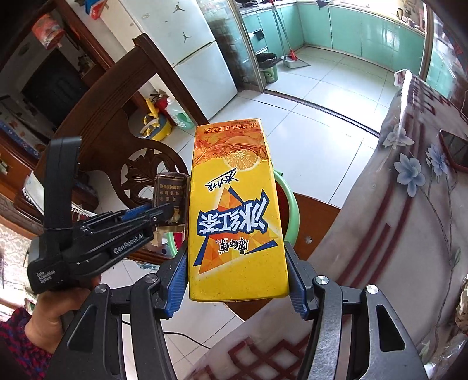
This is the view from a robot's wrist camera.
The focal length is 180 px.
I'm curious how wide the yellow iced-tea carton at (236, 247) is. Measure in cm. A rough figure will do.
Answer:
Just about 5 centimetres.
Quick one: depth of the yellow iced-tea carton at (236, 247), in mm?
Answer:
Looks like 96 millimetres.
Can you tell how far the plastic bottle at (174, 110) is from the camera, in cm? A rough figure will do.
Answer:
It's roughly 137 centimetres from the lens.
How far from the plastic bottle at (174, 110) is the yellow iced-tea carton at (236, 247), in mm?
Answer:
Roughly 1588 millimetres in a straight line.
